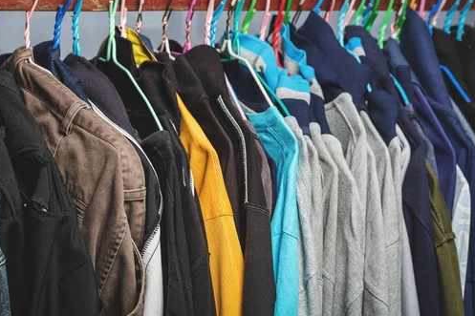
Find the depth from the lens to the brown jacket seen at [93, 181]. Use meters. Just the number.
1.38

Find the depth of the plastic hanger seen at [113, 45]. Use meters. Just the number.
1.54

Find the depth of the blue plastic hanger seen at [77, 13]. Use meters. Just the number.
1.52

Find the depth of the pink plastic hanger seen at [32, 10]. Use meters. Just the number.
1.48

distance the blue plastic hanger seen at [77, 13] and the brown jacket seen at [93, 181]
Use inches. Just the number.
10

